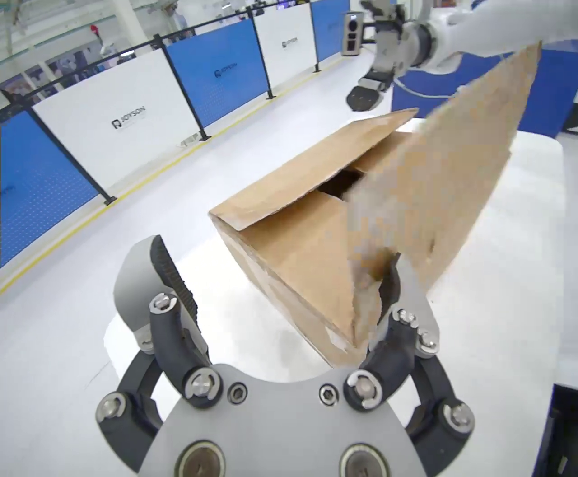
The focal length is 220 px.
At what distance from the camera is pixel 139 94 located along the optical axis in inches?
82.07

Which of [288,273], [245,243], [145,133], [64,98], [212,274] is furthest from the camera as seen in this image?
[145,133]

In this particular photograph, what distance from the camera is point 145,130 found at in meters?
2.240

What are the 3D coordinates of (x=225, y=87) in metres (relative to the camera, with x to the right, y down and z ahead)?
(-0.706, -2.005, 2.719)

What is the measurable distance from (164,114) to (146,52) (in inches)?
24.49

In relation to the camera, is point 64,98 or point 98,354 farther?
point 64,98

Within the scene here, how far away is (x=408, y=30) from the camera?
0.962ft

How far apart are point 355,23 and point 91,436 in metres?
1.645

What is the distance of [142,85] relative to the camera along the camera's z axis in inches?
81.91

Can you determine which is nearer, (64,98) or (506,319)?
(506,319)

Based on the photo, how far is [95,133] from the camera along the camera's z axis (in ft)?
6.345

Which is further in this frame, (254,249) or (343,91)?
(343,91)

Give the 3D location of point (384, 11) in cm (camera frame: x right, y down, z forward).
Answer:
(14.2, -31.2, 26.5)

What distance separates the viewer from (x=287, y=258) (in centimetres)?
20.4

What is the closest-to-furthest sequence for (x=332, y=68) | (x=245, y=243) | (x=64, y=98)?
1. (x=245, y=243)
2. (x=64, y=98)
3. (x=332, y=68)

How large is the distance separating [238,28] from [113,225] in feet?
9.111

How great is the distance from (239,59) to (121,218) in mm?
2488

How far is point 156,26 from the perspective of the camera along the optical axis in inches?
204.77

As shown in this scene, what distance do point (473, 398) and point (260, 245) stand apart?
12.27 inches

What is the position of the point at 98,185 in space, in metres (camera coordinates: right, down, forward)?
(-1.831, -0.576, 2.093)

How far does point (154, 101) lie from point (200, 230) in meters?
1.711

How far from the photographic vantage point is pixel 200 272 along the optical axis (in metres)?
0.437

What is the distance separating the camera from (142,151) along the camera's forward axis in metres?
2.291
